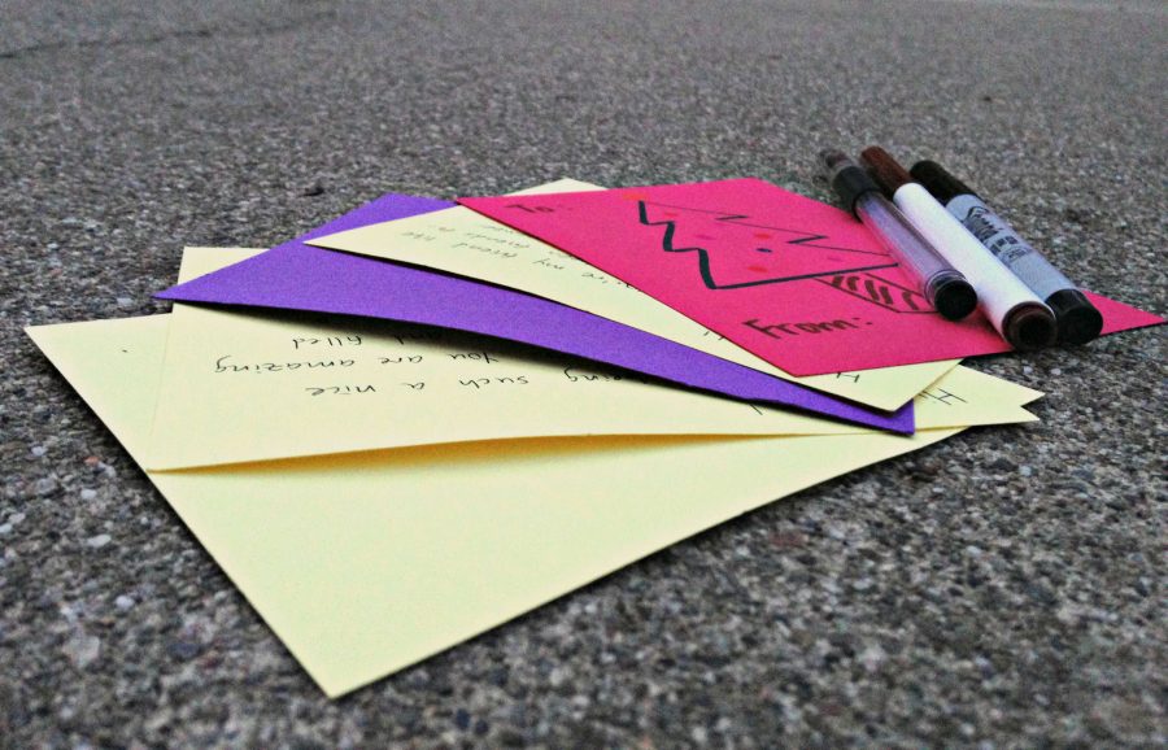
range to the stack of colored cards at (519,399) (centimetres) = 26.1
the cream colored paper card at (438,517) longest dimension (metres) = 0.131
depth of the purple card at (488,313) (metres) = 0.287
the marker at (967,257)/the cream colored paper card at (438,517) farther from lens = marker
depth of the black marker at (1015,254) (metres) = 0.316
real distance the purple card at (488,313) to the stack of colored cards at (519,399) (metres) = 0.032
